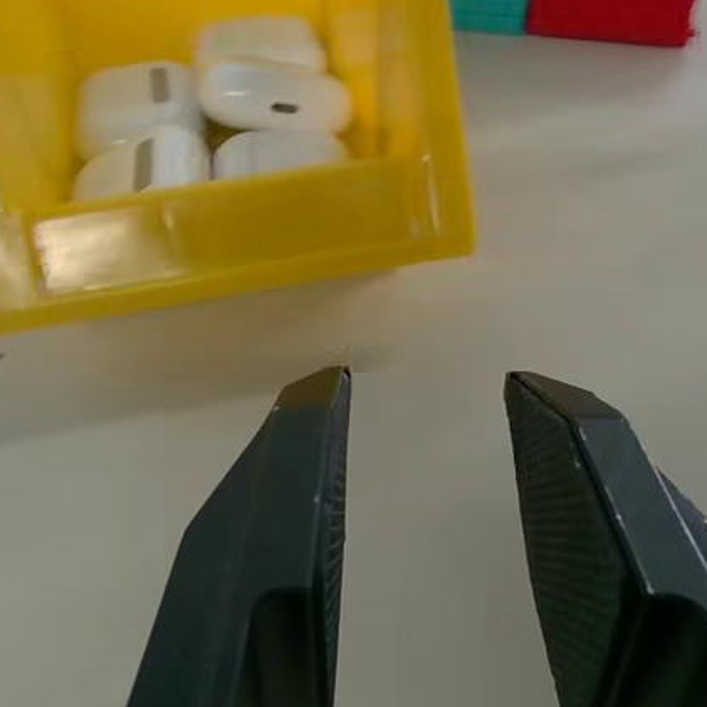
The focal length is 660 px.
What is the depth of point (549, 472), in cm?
7.7
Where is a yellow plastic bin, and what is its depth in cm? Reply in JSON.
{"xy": [314, 235], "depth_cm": 15.5}
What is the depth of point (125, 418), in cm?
15.7
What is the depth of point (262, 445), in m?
0.071
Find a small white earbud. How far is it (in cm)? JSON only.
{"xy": [123, 101], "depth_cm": 20.1}
